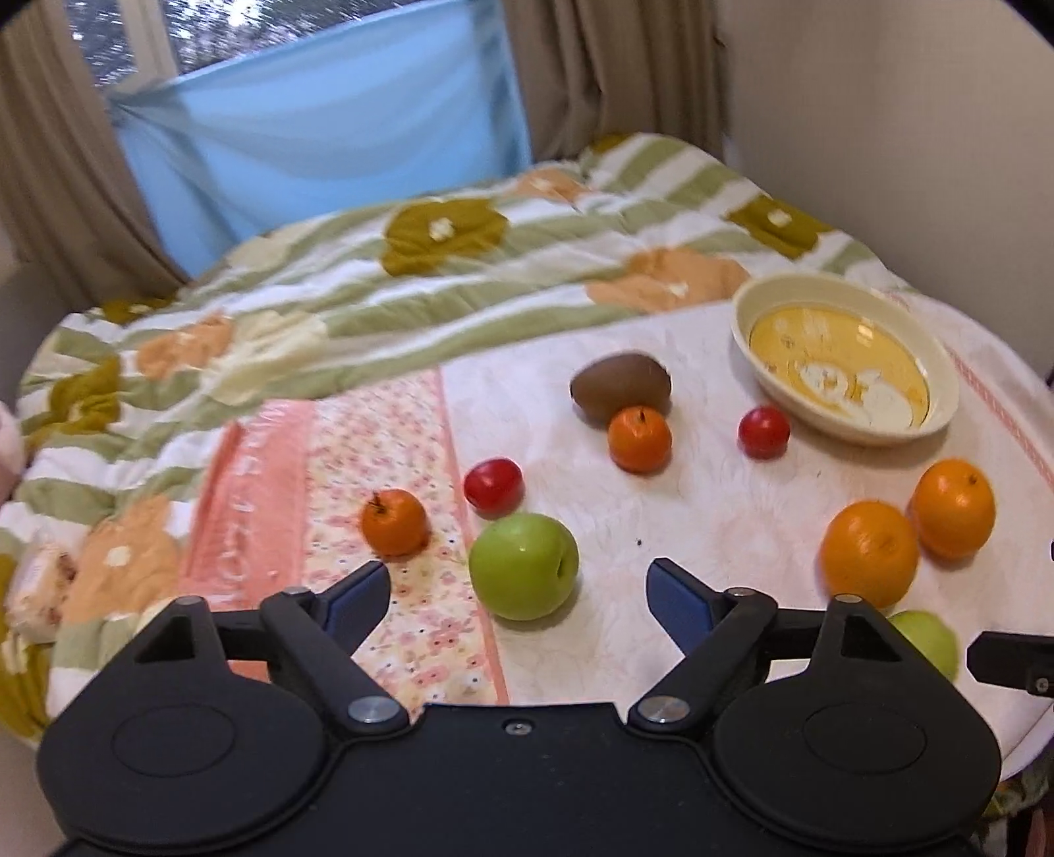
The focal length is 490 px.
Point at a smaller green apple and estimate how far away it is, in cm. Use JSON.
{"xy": [525, 558], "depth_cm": 22.2}
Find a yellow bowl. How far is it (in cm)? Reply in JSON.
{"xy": [832, 349], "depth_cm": 33.8}
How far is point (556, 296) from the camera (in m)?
0.737
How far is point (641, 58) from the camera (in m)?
0.962
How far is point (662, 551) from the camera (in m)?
0.259
